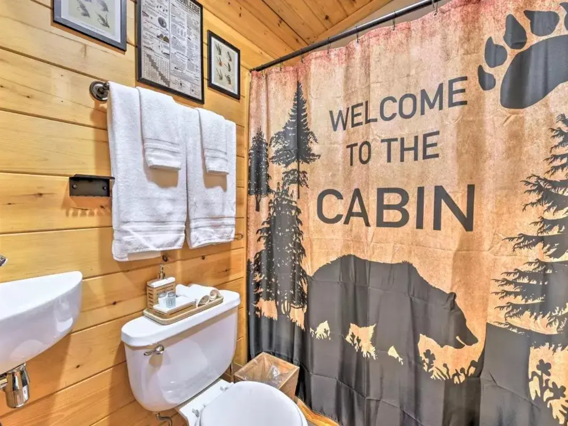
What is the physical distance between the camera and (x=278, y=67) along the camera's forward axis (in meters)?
1.47

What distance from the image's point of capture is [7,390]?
2.05ft

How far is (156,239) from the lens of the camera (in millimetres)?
976

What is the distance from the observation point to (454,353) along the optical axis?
1.00 metres

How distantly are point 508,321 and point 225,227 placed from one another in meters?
1.17

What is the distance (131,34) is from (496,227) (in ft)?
4.97

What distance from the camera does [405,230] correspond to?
42.0 inches

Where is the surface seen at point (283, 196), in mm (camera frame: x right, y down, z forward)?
(-6, -88, 1396)

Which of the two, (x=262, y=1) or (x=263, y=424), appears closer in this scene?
(x=263, y=424)

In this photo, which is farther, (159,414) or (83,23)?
(159,414)

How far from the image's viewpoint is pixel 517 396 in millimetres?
906

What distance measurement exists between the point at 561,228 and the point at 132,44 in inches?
63.6

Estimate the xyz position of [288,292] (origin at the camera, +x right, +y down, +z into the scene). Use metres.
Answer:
(0.02, 0.44, 1.42)

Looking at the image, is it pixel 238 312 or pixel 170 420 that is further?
pixel 238 312

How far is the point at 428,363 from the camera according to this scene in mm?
1046

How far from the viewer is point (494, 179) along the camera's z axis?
90 cm

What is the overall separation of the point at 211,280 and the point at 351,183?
0.85 metres

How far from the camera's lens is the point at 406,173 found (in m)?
1.06

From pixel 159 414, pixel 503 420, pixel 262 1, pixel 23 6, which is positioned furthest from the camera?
pixel 262 1

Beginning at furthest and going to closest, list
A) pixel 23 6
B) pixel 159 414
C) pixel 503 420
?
1. pixel 159 414
2. pixel 503 420
3. pixel 23 6

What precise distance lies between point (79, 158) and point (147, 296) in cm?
58

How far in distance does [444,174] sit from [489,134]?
0.59 ft

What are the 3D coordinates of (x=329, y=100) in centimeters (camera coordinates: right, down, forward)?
(22, -54, 125)
